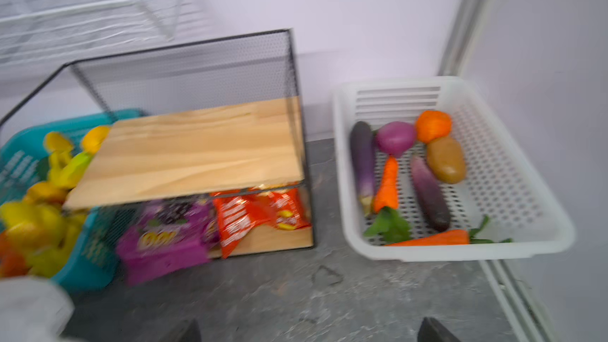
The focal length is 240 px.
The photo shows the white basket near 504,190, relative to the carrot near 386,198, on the right.
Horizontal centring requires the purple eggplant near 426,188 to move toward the left.
